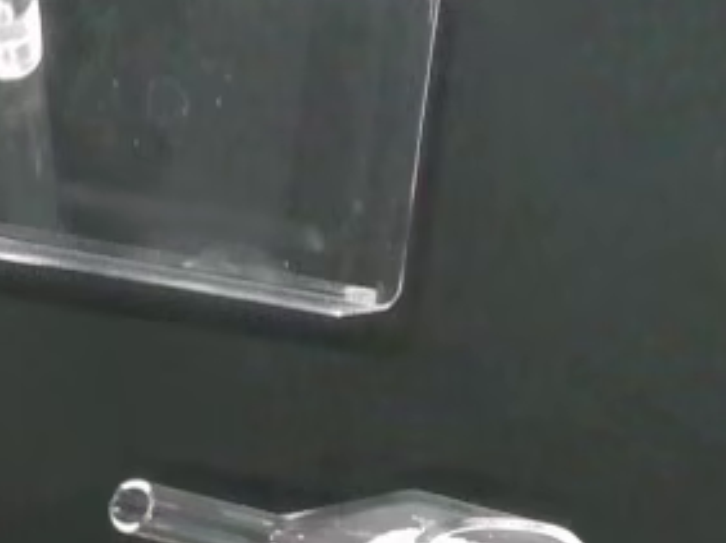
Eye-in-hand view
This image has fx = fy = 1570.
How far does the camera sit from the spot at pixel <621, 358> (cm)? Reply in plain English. Seen from the camera, the spot at pixel <621, 358> lies at a depth of 37 cm.
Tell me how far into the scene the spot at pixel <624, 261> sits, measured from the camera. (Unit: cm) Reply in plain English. The spot at pixel <624, 261> is at a depth of 38 cm.
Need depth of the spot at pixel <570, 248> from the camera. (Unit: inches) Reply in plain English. Measured from the camera, the spot at pixel <570, 248> is 15 in away.
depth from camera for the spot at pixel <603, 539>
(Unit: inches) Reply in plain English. From where the picture was taken, the spot at pixel <603, 539> is about 14 in away.
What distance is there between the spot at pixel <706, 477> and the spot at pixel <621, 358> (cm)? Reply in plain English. Measured point to point, the spot at pixel <706, 477> and the spot at pixel <621, 358> are 3 cm apart.
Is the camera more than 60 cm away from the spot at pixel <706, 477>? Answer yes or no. No.
